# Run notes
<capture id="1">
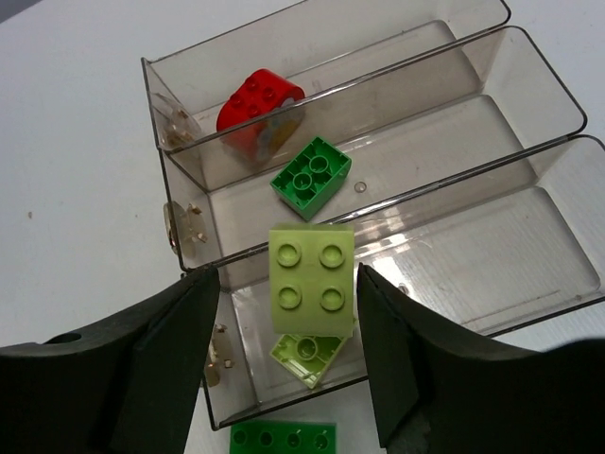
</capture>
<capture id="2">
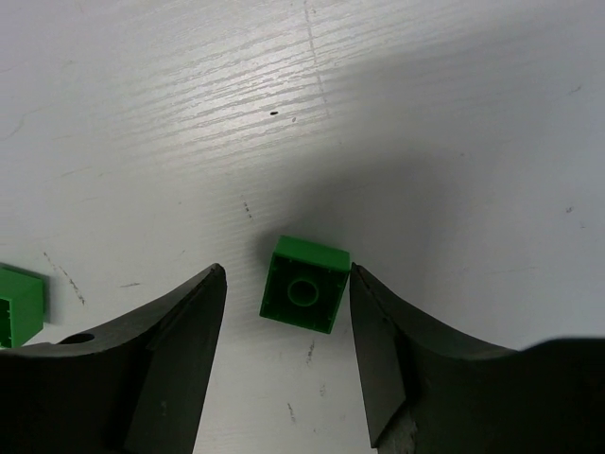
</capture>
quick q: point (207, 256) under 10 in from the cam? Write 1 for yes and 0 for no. 1
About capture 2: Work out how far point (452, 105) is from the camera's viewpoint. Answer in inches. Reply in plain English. The z-distance from the camera to point (452, 105) is 5.7 in.
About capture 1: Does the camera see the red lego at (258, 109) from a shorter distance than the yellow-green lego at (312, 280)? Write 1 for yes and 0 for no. 0
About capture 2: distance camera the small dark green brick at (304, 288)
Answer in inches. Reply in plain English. The range from the camera to the small dark green brick at (304, 288) is 6.2 in.
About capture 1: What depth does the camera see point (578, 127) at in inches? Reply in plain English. The camera sees point (578, 127) at a depth of 7.6 in.
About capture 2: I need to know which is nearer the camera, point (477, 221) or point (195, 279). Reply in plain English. Point (477, 221) and point (195, 279) differ in depth, and the closer of them is point (195, 279).
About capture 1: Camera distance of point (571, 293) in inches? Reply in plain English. Relative to the camera, point (571, 293) sits at a depth of 8.6 in.
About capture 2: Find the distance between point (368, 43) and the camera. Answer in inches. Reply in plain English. From where the picture was taken, point (368, 43) is about 5.5 in away.
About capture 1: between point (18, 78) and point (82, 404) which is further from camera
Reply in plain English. Of the pair point (18, 78) and point (82, 404), the one farther out is point (18, 78).
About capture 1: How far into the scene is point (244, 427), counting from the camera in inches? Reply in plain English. The depth of point (244, 427) is 8.6 in.
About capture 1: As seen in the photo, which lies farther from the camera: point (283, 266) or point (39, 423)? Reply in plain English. Of point (283, 266) and point (39, 423), the more remote from the camera is point (283, 266).
